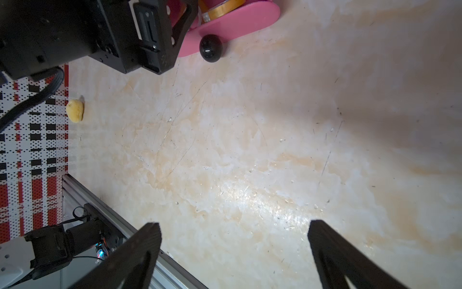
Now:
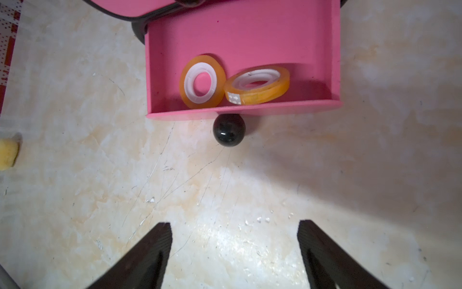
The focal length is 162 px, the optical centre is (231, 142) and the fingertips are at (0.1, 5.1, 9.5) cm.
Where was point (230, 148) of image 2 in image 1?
[215, 65]
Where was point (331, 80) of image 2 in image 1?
out of view
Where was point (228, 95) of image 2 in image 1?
[203, 17]
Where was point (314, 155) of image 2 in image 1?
[271, 59]
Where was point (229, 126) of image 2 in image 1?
[209, 44]
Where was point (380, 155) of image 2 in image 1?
[315, 47]
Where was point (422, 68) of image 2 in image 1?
out of view
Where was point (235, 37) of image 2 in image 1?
out of view
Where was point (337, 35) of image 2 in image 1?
out of view
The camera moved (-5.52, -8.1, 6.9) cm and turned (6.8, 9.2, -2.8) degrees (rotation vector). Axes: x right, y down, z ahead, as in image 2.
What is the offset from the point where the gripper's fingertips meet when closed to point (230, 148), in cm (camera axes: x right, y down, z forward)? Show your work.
Same point in image 1: (215, 65)
Lens distortion: small, but non-square pixels can throw off triangulation
Depth by eye ≈ 17.7 cm
Right of the camera = (x - centre x) · depth / focal length = (230 - 231) · 17.7 / 162 = -0.1 cm
Down from the camera = (y - centre y) · depth / focal length = (148 - 142) · 17.7 / 162 = 0.7 cm
Offset = (right, down, depth) - fingertips = (-0.1, 0.7, 17.7) - (0.1, 5.1, 9.5) = (-0.2, -4.4, 8.2) cm
Between the fingers? no
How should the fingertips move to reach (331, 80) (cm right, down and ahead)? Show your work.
Same point in image 1: out of view, so can't triangulate
Depth by eye ≈ 11.8 cm
Right of the camera ≈ 7.3 cm
Down from the camera ≈ -4.2 cm
Offset = (right, down, depth) - fingertips = (7.3, -4.2, 11.8) - (0.1, 5.1, 9.5) = (7.2, -9.3, 2.3) cm
Between the fingers? no
